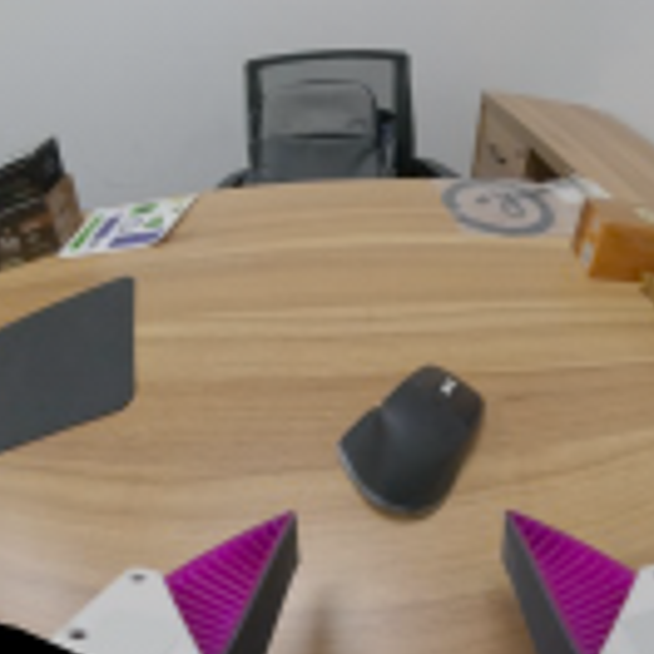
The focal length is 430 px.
Operator: In this picture, how far from the camera is the surface at [47, 334]?
Robot: Approximately 42.4 centimeters.
Operator: So is the surface at [165, 230] further from the camera than 20 centimeters, would you say?
Robot: Yes.
Operator: Estimate how far the surface at [522, 314] lies from the surface at [165, 230] in the physical scene.
Robot: Approximately 45.6 centimeters.
Operator: Camera-to-surface at [324, 32] range?
Robot: Approximately 134.9 centimeters.
Operator: If I'm looking through this camera, how far away is the surface at [81, 136]?
Robot: Approximately 156.9 centimeters.
Operator: How far back from the lens is the surface at [274, 141]?
Robot: Approximately 91.8 centimeters.
